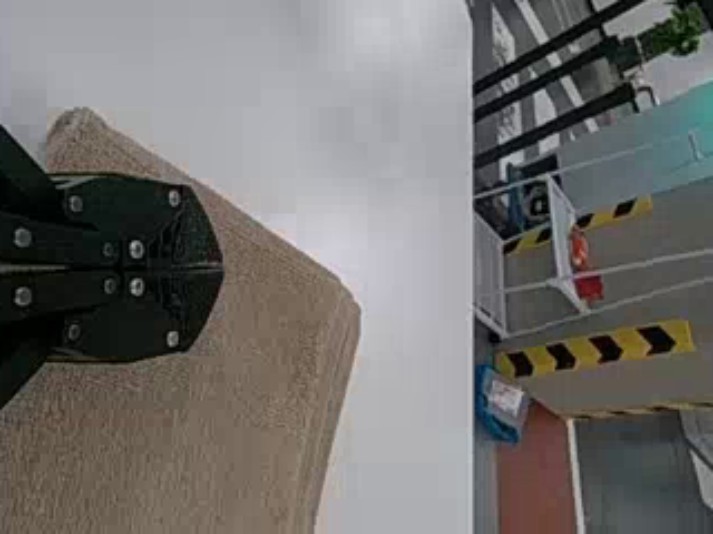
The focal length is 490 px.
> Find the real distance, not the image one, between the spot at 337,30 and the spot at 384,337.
Approximately 0.27 meters
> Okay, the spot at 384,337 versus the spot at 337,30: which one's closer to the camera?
The spot at 384,337
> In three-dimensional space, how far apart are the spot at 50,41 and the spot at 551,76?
Approximately 2.31 meters
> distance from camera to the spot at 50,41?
Approximately 0.23 meters
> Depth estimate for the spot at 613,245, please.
Approximately 2.10 meters
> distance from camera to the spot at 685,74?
Approximately 8.33 meters
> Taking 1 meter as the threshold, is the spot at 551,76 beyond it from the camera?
Yes
